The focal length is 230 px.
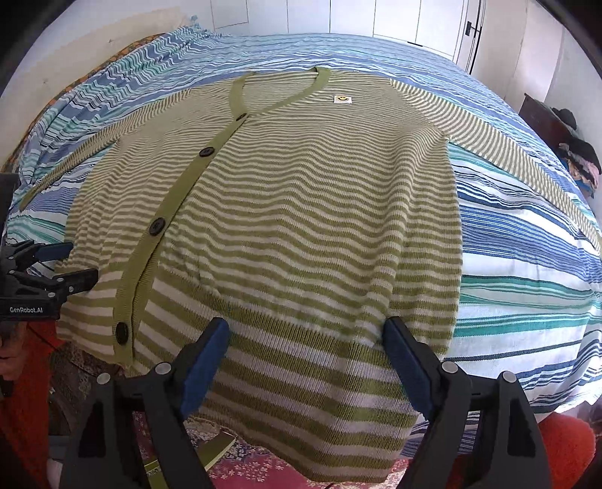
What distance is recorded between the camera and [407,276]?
0.11m

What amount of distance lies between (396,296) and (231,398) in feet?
0.31

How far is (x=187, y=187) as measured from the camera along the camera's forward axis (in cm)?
15.7

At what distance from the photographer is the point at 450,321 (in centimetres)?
9.5

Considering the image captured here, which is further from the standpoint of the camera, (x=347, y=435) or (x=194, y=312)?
(x=194, y=312)

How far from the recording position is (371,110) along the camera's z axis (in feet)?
0.78

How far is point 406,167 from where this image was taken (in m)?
0.15

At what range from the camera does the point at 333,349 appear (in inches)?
3.80

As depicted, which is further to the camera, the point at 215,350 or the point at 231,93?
the point at 231,93

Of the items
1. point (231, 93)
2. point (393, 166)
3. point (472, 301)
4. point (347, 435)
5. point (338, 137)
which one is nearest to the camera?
point (347, 435)

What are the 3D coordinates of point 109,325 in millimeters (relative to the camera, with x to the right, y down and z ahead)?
(-131, 46, 111)

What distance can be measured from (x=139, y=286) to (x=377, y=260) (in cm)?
14.1

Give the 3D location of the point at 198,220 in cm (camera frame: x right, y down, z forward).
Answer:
(-6.5, -2.3, 13.3)

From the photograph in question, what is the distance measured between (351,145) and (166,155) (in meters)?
0.18

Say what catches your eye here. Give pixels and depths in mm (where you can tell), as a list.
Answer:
- patterned red floor rug (241,466)
- plain green button band (169,195)
- yellow smiley (343,99): 257 mm

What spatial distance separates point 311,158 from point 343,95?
0.19m

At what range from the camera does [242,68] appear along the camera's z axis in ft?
1.33

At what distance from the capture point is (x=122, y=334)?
0.350 feet
